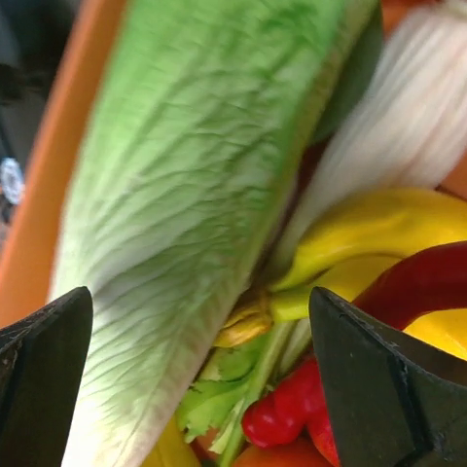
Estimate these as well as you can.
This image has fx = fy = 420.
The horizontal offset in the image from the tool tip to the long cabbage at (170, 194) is 1.0cm left.
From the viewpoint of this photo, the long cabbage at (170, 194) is 14.1cm away.
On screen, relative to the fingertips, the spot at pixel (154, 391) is lower.
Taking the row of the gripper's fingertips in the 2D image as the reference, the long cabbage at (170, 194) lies above it.
